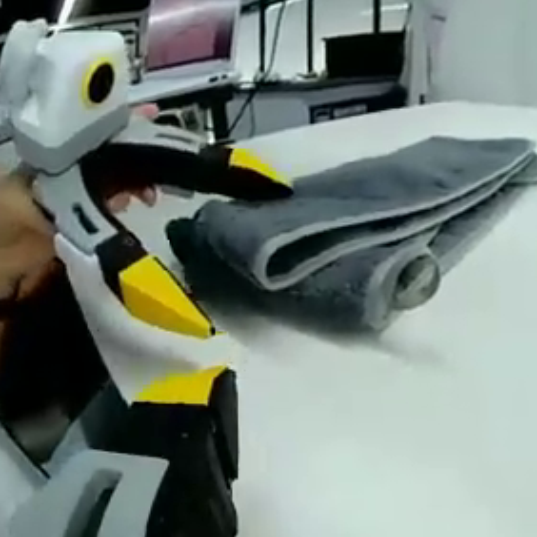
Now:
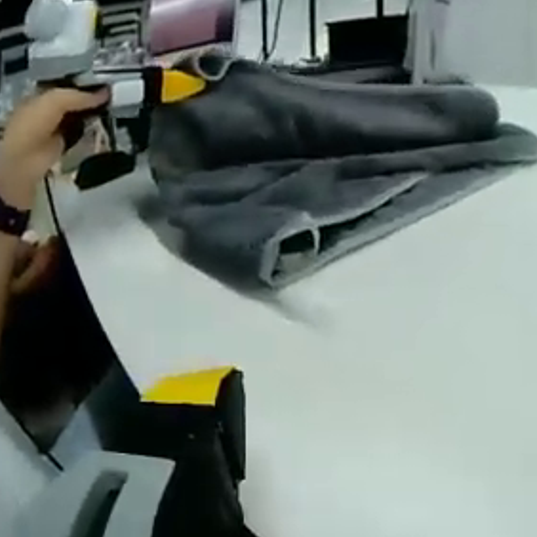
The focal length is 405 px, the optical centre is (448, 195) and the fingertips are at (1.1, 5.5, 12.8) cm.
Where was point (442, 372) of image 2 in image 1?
[450, 402]
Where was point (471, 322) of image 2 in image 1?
[480, 351]
